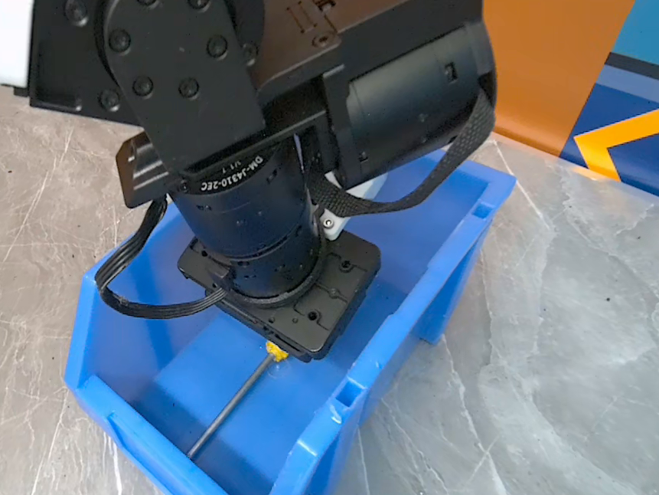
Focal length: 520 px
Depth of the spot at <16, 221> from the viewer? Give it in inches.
17.3 inches
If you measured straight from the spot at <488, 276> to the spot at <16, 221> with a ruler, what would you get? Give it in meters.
0.414 meters
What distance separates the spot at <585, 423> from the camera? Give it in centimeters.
35.9 centimeters
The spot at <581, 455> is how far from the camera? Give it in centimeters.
34.3 centimeters
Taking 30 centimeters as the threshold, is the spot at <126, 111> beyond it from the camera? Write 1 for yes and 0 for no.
0
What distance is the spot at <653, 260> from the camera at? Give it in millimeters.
459 millimeters
